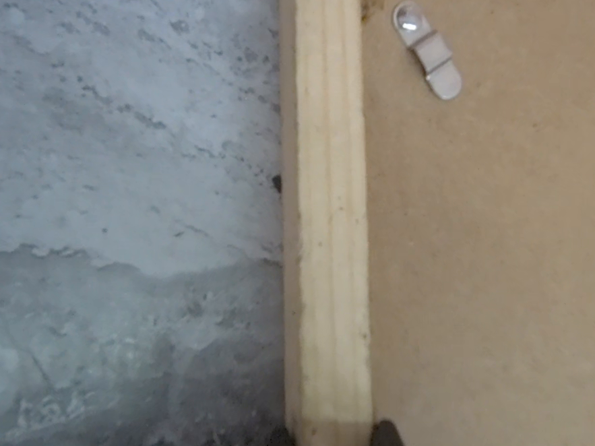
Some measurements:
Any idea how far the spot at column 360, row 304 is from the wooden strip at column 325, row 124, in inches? Just about 1.2 in.
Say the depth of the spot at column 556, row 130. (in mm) Estimated at 108 mm.
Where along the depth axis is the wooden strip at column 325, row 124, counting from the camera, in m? About 0.081 m.
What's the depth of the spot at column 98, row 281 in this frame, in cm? Its depth is about 10.1 cm.
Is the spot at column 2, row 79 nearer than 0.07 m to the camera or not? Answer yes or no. no
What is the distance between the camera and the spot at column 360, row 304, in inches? I'd say 3.1 in.
